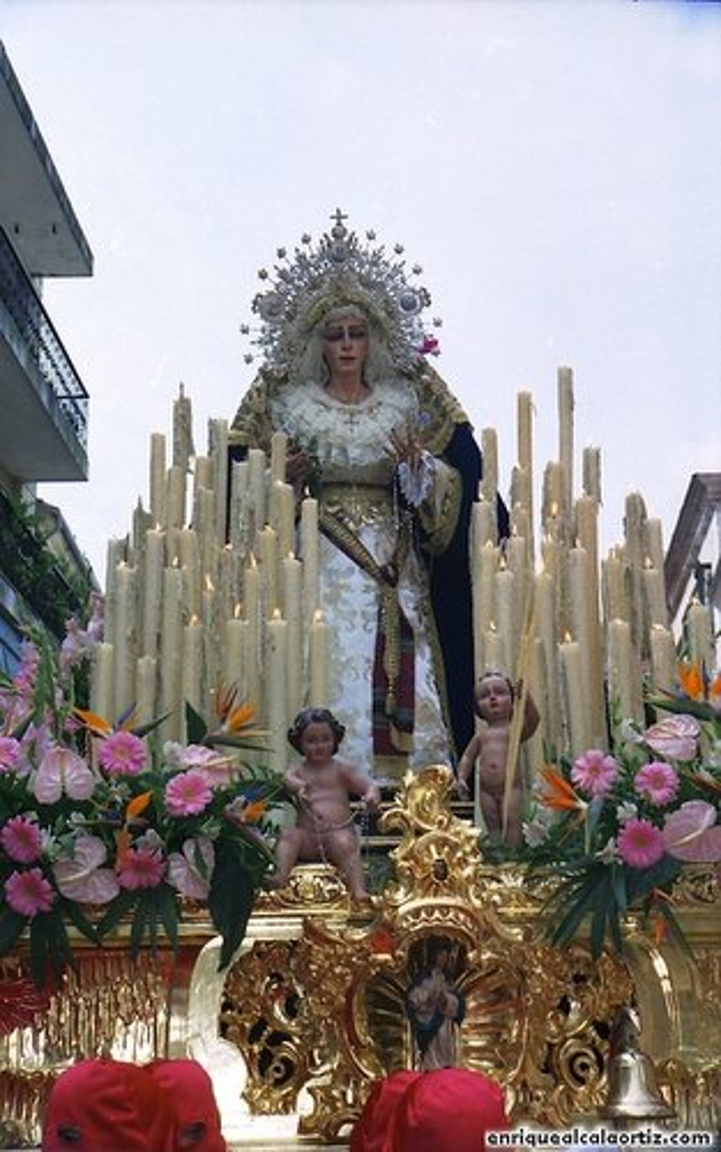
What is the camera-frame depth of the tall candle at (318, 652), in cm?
493.0
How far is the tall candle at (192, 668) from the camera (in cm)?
494.9
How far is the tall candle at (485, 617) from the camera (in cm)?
510.2
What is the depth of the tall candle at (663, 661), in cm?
480.9
